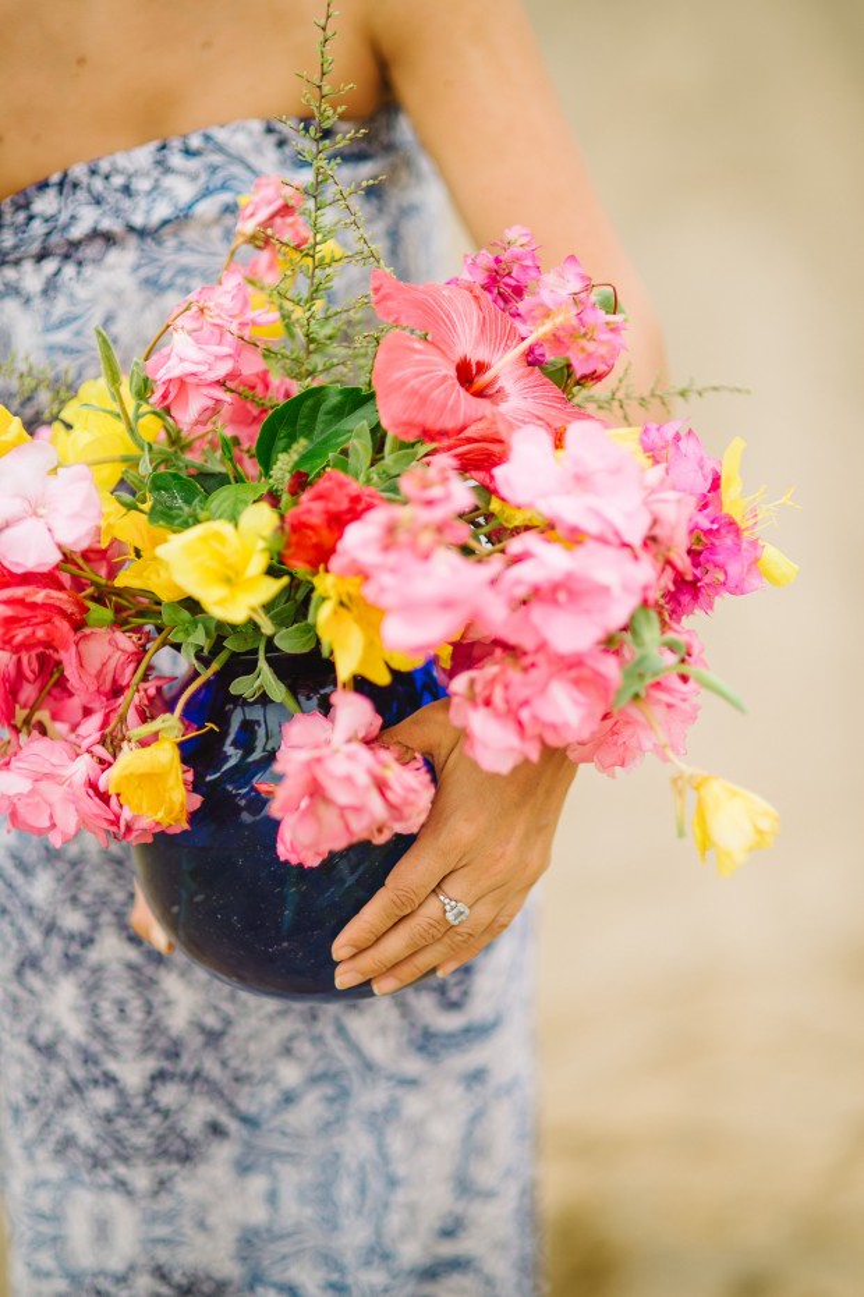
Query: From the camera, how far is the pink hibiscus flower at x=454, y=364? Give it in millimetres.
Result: Around 1063 millimetres.
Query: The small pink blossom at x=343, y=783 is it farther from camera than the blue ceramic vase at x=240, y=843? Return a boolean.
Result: False
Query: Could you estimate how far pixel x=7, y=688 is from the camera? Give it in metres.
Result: Around 1.140 metres.
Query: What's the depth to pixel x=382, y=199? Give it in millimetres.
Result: Around 1514 millimetres.
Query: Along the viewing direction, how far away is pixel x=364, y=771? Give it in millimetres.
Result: Around 999 millimetres.
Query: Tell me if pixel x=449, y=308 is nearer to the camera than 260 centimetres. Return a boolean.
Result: True
